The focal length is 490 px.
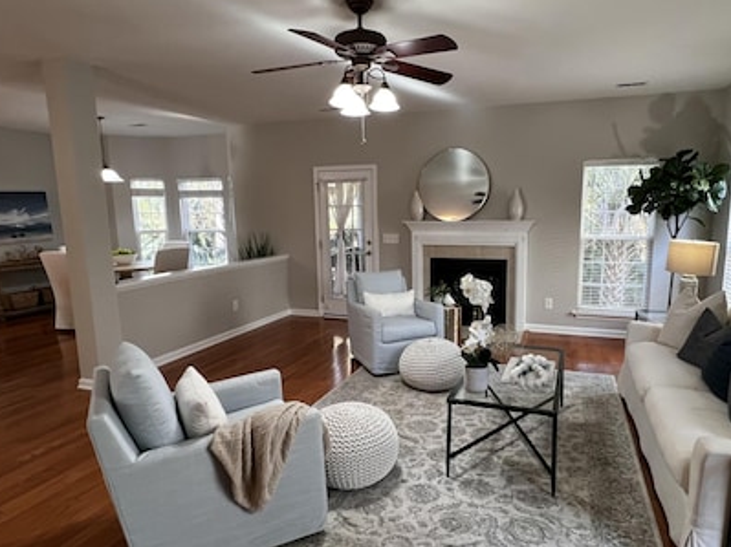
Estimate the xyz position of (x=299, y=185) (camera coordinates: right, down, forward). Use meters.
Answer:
(-0.82, -1.15, 6.61)

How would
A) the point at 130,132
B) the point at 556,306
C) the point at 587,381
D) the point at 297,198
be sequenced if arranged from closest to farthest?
1. the point at 587,381
2. the point at 556,306
3. the point at 297,198
4. the point at 130,132

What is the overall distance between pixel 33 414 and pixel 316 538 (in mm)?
2735

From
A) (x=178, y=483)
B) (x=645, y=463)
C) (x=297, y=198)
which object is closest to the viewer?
(x=178, y=483)

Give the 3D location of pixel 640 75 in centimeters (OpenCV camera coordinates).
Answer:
(241, -172, 407)

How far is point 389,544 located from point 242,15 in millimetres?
2904

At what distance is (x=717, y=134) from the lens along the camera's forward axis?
14.9 feet

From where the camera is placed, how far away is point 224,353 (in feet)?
17.3

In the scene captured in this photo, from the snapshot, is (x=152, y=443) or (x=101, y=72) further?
(x=101, y=72)

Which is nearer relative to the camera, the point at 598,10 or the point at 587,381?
the point at 598,10

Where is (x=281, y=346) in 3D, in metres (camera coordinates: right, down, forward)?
(-0.88, 0.81, 5.44)

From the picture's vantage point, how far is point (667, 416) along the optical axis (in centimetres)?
232

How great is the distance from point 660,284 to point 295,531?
181 inches

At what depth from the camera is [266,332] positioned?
6.13m

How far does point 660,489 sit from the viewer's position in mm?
2274

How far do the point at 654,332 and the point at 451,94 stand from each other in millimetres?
2972

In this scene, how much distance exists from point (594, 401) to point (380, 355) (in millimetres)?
1768

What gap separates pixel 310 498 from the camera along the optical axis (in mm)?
2194

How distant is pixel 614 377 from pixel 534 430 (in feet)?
4.74

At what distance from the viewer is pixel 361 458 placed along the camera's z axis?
2506 mm

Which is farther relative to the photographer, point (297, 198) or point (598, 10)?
point (297, 198)

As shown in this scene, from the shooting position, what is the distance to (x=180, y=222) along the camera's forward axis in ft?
28.8

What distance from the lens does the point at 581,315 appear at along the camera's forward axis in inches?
210
